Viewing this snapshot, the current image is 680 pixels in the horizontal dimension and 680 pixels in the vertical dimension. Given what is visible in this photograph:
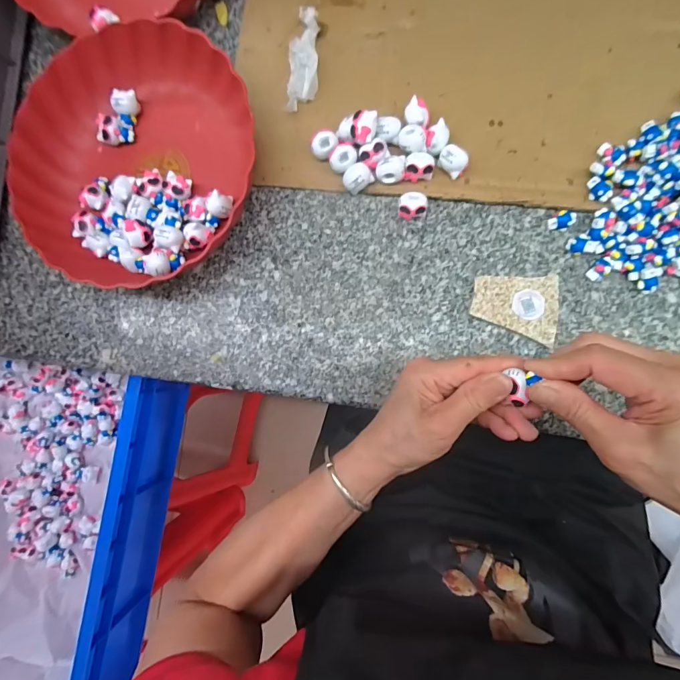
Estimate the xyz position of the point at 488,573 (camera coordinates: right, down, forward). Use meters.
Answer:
(0.114, 0.180, 0.281)

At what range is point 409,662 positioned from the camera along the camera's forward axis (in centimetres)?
18.8

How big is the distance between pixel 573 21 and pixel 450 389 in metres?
0.359

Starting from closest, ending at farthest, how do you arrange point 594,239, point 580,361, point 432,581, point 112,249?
point 580,361
point 432,581
point 594,239
point 112,249

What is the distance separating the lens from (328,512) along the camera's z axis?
281 millimetres

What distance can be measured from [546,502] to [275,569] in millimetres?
286

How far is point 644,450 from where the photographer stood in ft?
0.641

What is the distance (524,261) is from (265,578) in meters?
0.340

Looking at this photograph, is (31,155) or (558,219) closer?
(558,219)

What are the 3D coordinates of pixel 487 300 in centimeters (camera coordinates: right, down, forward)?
(13.0, -3.5, 33.1)

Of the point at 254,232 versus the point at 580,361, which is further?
the point at 254,232

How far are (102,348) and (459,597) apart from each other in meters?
0.392

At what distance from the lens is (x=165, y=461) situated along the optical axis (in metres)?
0.612

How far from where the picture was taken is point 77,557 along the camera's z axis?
590mm

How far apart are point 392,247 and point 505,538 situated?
0.298 metres

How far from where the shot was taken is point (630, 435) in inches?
7.89

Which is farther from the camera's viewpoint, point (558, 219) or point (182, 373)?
point (182, 373)

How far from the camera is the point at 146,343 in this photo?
1.250 feet

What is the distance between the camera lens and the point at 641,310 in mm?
321

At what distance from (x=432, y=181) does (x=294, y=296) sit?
166 millimetres

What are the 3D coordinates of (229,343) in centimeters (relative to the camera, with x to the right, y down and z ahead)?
(-10.9, 0.4, 36.9)

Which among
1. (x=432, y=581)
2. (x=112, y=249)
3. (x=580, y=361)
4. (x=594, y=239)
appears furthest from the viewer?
(x=112, y=249)

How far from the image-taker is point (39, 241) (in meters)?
0.352
